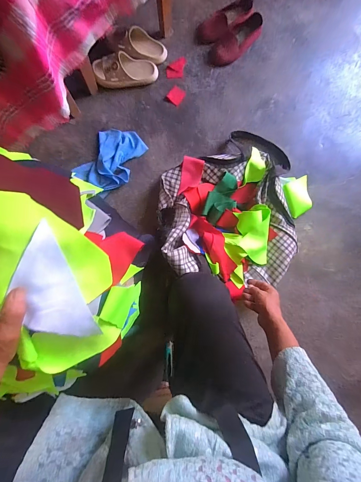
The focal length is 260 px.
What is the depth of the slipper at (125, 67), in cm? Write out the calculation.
Edges: (93, 73), (156, 65)
Physical span across the line of sight ~ 21.0 cm
Span in the image = sqrt((156 - 93)**2 + (73 - 65)**2) = 64 px
Depth = focal length * physical span / span in the image = 260 * 21.0 / 64 = 85.3 cm
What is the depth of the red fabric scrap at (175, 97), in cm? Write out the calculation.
Edges: (180, 88), (170, 103)
Physical span across the line of sight ~ 6.2 cm
Span in the image = sqrt((180 - 170)**2 + (103 - 88)**2) = 18 px
Depth = focal length * physical span / span in the image = 260 * 6.2 / 18 = 89.6 cm
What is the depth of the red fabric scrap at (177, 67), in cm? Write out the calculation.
Edges: (179, 57), (179, 78)
Physical span across the line of sight ~ 7.2 cm
Span in the image = 78 - 57 = 21 px
Depth = focal length * physical span / span in the image = 260 * 7.2 / 21 = 89.1 cm
